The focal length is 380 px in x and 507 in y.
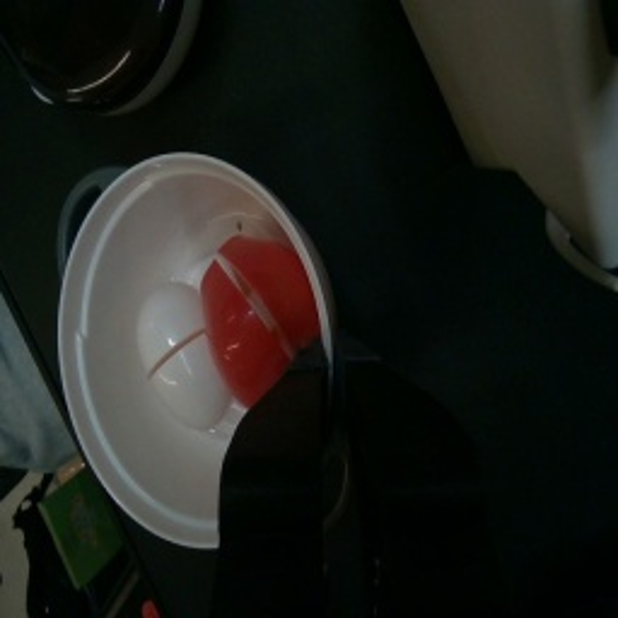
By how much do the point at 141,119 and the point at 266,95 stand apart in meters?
0.064

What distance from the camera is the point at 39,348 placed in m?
0.219

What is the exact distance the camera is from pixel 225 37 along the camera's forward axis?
0.168 meters

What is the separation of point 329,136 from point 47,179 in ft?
0.501

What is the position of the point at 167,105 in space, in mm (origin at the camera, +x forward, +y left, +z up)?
(178, 68, 72)

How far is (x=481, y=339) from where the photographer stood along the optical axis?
0.164 meters

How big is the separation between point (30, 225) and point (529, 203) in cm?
24.9

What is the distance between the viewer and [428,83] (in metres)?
0.153

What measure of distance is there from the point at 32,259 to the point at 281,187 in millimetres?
148

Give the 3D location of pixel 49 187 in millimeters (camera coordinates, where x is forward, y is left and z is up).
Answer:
(200, 139, 48)

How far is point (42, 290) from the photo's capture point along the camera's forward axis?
0.212 meters

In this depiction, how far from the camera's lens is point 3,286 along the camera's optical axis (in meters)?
0.215

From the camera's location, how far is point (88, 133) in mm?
190

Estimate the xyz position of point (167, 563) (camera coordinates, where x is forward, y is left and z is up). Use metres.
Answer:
(0.220, 0.084, -0.112)

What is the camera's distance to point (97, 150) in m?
0.190

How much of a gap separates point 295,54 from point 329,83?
0.018 metres

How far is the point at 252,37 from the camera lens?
0.165 meters
